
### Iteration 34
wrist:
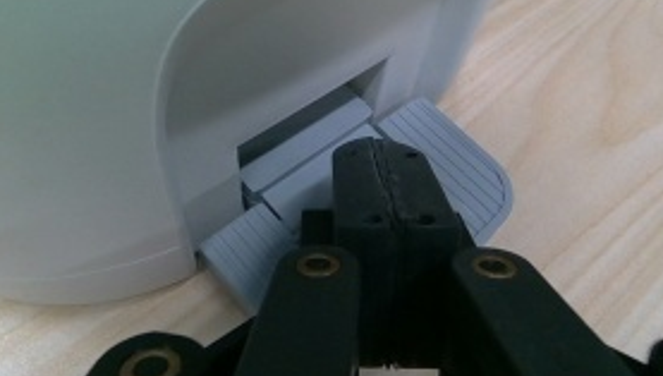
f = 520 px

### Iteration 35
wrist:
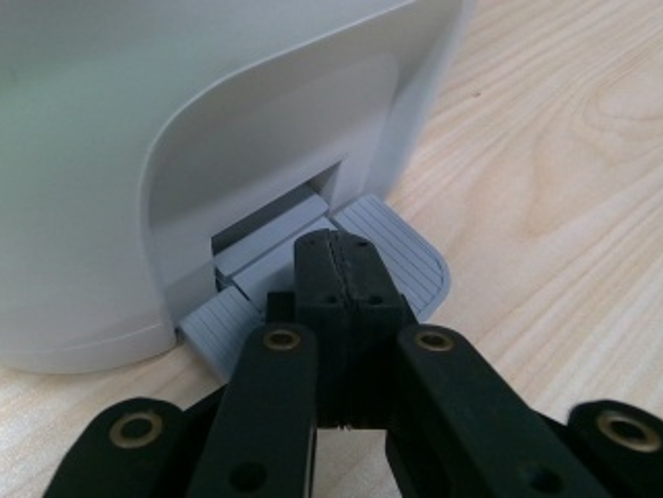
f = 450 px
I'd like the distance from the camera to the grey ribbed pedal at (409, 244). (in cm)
around 12.8 centimetres
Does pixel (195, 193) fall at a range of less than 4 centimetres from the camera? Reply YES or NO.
NO
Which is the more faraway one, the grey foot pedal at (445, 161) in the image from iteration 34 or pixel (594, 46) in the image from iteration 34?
pixel (594, 46) in the image from iteration 34
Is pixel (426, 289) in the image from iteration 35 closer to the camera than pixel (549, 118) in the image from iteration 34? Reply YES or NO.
YES
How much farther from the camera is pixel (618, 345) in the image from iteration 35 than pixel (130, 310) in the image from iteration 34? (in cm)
2.2 centimetres
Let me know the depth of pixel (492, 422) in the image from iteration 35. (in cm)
around 5.3 centimetres
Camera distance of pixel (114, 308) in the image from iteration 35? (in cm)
around 8.0 centimetres
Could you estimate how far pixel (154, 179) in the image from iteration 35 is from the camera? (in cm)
around 6.2 centimetres
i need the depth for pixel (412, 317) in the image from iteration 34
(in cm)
around 7.9 centimetres
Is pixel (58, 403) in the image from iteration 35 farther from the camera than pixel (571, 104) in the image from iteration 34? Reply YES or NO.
NO
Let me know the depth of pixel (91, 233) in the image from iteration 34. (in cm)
around 8.2 centimetres
